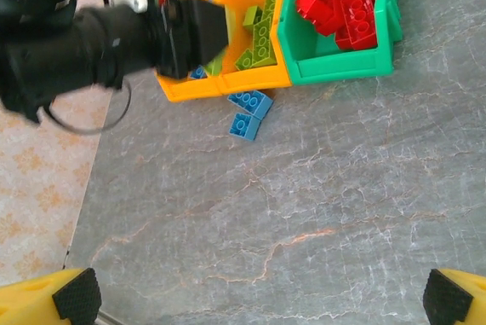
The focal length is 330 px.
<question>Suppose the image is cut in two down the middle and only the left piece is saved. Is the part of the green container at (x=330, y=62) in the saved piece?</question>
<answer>no</answer>
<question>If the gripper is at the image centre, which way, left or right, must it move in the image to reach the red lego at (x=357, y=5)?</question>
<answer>right</answer>
